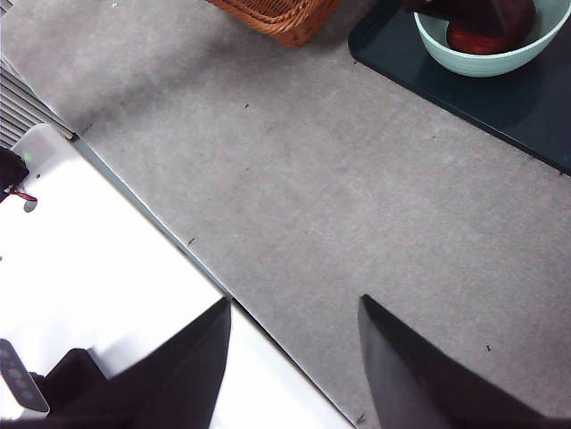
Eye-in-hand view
Question: Suppose the picture is rotated 270 degrees counterclockwise. Is the dark tray at (520, 106) then in the bottom or top half?
Answer: bottom

Question: Would the teal bowl at (548, 18) mostly fit inside a crop of the image's left half?
Answer: no

